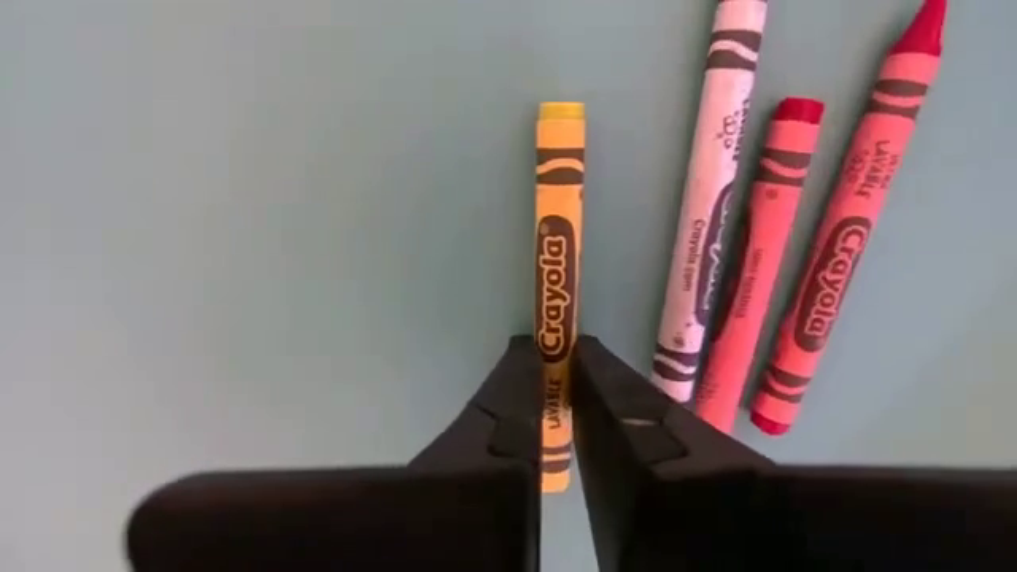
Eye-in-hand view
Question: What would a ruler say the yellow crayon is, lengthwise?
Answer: 77 millimeters

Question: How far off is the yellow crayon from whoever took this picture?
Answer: 96 millimeters

